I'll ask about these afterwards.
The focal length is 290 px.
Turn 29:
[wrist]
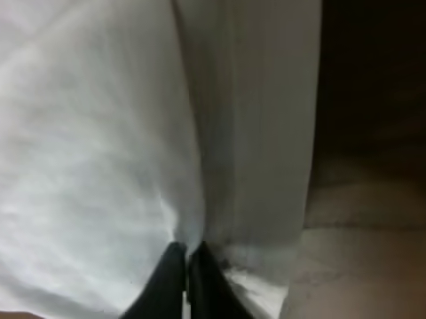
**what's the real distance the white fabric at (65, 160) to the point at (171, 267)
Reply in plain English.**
It's about 2.0 in.

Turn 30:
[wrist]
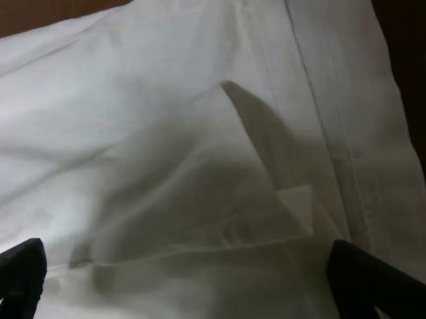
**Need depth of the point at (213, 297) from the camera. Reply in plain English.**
Maybe 4.3 in.

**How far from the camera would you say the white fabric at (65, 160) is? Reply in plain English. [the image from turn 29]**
Roughly 3.7 in.

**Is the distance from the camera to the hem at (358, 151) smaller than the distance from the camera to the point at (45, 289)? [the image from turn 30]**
yep

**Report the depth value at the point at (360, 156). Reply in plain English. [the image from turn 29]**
About 2.9 in.

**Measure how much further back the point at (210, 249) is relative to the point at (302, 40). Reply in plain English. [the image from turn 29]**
Roughly 1.1 in farther from the camera.

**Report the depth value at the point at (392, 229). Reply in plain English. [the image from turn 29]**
Around 3.1 in.

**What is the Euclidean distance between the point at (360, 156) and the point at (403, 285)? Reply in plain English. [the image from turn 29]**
The distance is about 1.7 in.

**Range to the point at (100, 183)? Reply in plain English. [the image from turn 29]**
It's roughly 3.7 in from the lens.

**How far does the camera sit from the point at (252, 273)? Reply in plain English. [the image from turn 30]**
Looks like 4.3 in.

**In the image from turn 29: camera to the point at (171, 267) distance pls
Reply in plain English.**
Looks like 2.9 in.

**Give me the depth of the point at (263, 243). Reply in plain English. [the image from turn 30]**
About 4.3 in.

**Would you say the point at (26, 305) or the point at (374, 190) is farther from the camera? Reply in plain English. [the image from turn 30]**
Probably the point at (374, 190).

